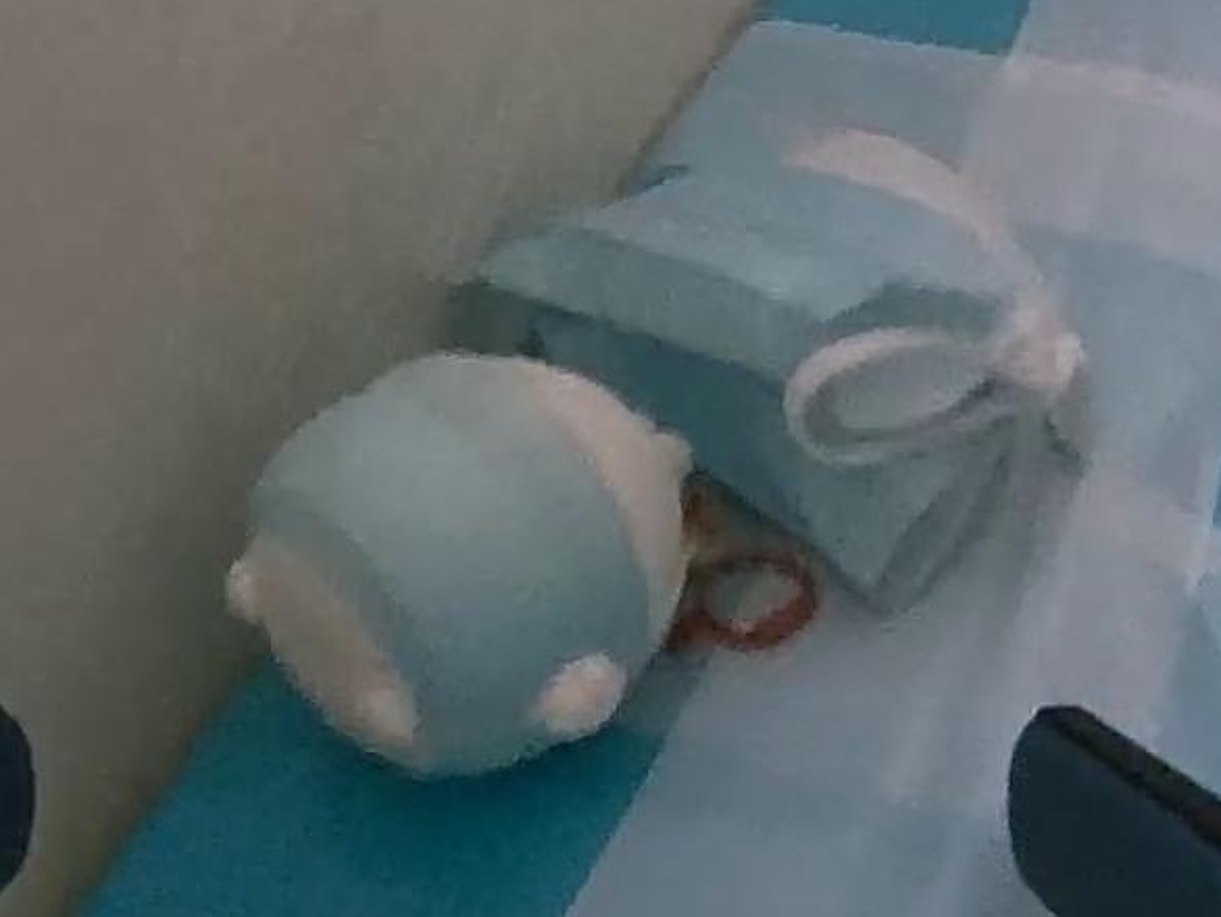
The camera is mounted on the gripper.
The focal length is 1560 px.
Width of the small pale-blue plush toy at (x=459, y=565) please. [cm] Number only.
4.6
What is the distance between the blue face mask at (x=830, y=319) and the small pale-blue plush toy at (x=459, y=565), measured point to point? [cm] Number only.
5.0
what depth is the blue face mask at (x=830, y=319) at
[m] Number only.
0.174
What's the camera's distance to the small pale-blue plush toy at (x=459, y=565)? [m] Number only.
0.162
